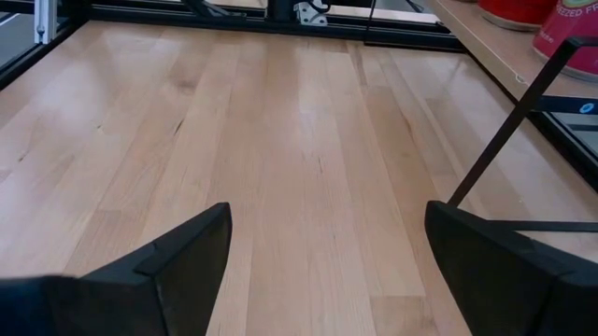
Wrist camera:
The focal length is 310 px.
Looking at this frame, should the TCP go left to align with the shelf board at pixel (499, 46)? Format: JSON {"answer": false}
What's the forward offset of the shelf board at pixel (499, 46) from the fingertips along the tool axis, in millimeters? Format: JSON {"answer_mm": 155}
